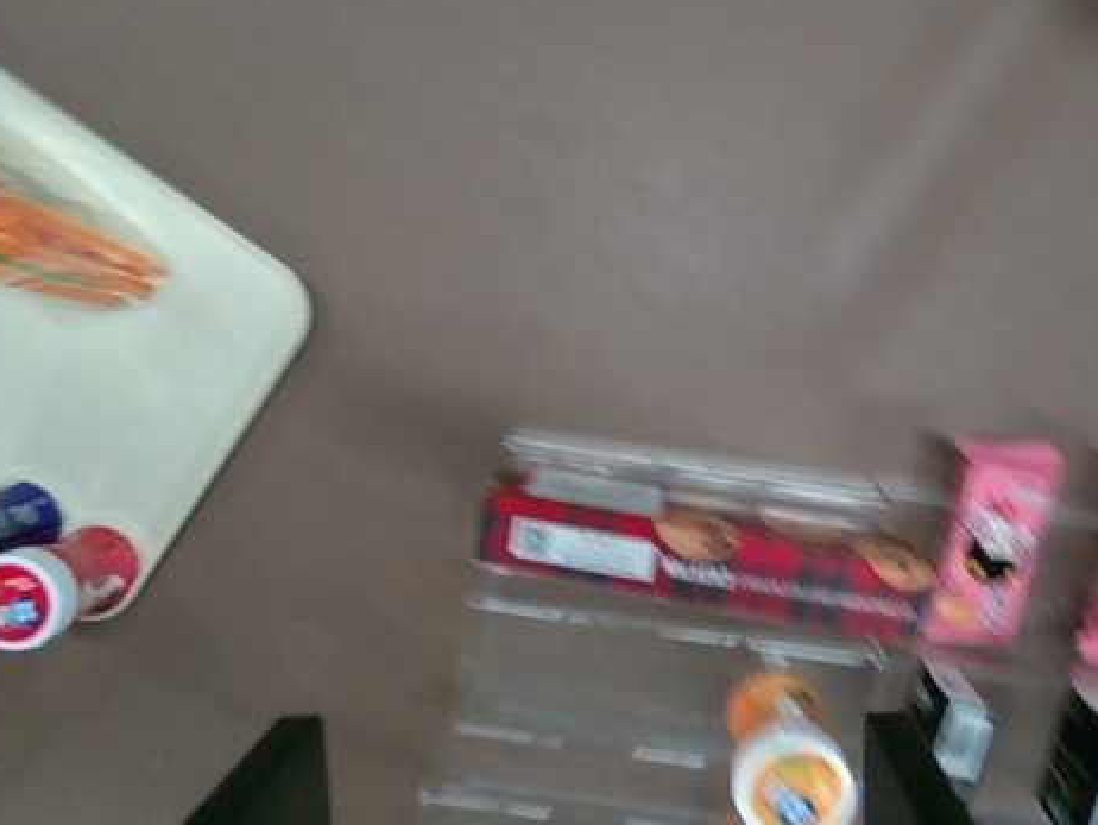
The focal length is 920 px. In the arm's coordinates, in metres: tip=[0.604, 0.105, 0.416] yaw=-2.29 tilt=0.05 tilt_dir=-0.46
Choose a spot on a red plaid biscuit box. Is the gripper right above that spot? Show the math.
Red plaid biscuit box: pixel (621, 536)
Spot straight below the gripper: (658, 435)
Error right in the picture ≈ -0.018 m
Error up in the picture ≈ -0.038 m
Picture right, in the arm's axes = (cos(yaw), sin(yaw)) = (cos(-2.29), sin(-2.29)) = (-0.659, -0.752)
Picture up, in the arm's axes = (-sin(yaw), cos(yaw)) = (0.752, -0.659)
Move = error right × picture right + error up × picture up = -0.018 × (-0.659, -0.752) + (-0.038) × (0.752, -0.659) = (-0.017, 0.039) m
Goal = tip + move = (0.604, 0.105) + (-0.017, 0.039) = (0.587, 0.144) m
Distance to move = √((-0.017)² + 0.039²) = 0.043 m
Lined up (within 0.02 m)? 0.043 ≥ 0.02, so no
